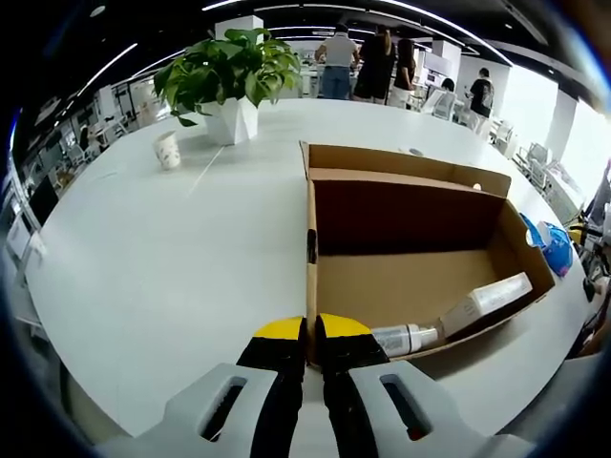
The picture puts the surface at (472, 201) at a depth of 189 mm.
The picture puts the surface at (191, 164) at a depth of 414 mm.
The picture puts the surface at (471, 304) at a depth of 129 mm.
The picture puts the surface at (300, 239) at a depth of 259 mm.
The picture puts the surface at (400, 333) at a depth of 145 mm.
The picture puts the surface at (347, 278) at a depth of 210 mm.
